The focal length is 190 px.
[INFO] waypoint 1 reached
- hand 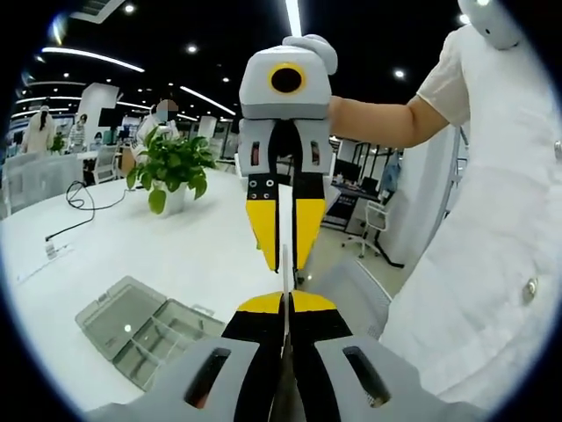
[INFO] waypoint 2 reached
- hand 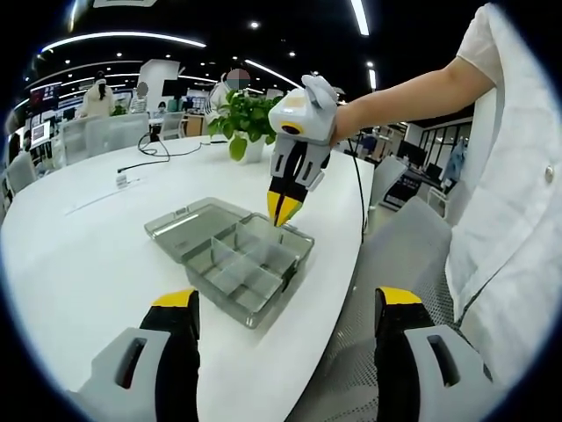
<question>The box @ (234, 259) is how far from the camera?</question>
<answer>22 cm</answer>
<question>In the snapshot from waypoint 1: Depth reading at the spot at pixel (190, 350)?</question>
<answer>4 cm</answer>
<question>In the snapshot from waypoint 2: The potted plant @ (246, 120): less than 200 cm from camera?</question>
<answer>Yes</answer>
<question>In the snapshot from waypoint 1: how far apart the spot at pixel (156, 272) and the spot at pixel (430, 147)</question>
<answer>269 cm</answer>
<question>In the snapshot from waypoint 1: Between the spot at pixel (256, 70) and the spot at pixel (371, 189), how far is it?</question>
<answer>351 cm</answer>
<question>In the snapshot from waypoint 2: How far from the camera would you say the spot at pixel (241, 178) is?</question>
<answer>59 cm</answer>
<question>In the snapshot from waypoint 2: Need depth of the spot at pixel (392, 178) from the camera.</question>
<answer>104 cm</answer>
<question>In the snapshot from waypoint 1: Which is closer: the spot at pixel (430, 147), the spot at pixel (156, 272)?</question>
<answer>The spot at pixel (156, 272)</answer>
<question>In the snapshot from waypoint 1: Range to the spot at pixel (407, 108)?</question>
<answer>26 cm</answer>
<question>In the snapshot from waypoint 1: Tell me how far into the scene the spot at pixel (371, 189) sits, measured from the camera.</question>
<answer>321 cm</answer>
